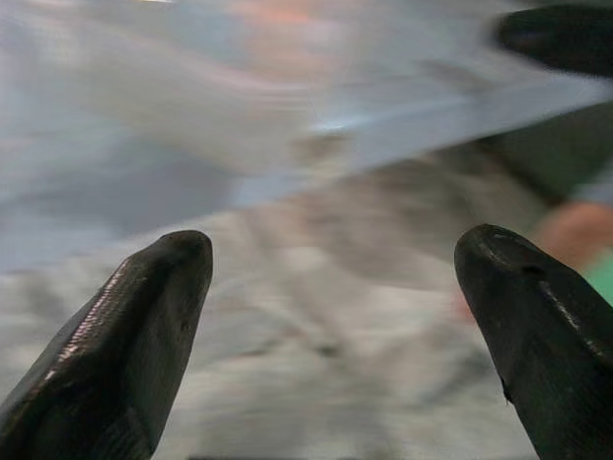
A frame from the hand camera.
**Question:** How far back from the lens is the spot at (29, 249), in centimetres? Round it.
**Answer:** Approx. 15 centimetres.

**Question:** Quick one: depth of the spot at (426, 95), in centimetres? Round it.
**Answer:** Approx. 25 centimetres.

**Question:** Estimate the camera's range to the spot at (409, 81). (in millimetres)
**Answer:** Approx. 255 millimetres.

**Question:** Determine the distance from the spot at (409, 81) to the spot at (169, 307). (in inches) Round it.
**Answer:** Approx. 9 inches.

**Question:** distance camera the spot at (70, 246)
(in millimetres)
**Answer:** Approx. 155 millimetres.

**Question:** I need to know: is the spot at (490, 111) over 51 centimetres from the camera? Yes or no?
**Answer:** No.

